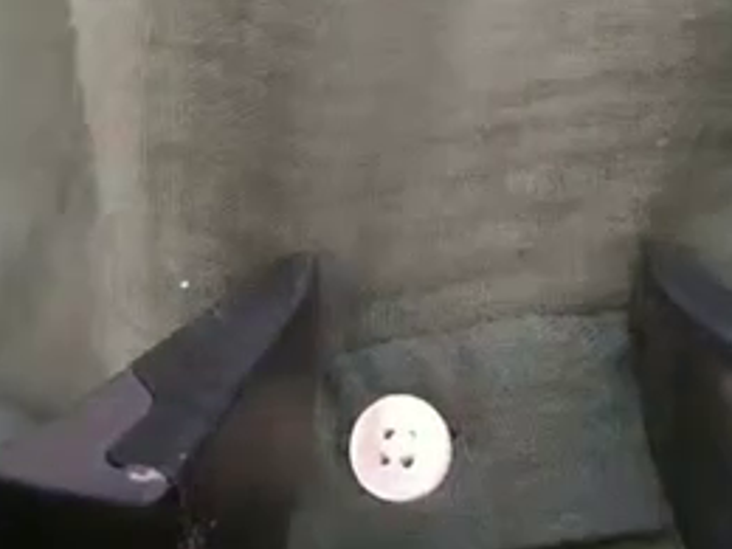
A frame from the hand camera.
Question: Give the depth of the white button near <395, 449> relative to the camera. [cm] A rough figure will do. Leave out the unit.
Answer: 10

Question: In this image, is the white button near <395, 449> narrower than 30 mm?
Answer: yes

